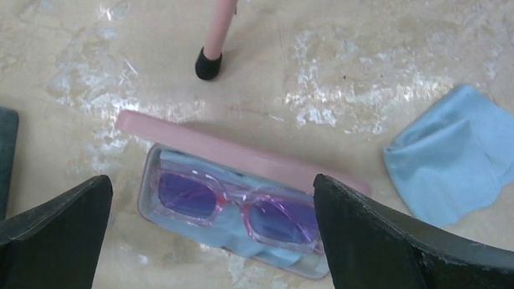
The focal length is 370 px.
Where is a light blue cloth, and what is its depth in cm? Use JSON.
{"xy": [453, 160], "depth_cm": 24.5}
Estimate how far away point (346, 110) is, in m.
0.27
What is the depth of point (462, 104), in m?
0.24
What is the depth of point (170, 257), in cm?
31.3
